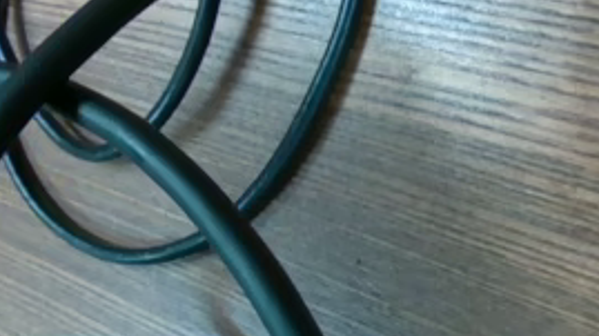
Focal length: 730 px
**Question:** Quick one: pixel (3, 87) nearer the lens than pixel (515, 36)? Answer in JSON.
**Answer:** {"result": true}

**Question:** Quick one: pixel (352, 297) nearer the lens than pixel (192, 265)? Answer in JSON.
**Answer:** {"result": true}

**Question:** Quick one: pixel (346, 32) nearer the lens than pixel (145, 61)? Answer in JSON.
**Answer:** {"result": true}

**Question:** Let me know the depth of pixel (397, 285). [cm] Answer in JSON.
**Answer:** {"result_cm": 18.1}

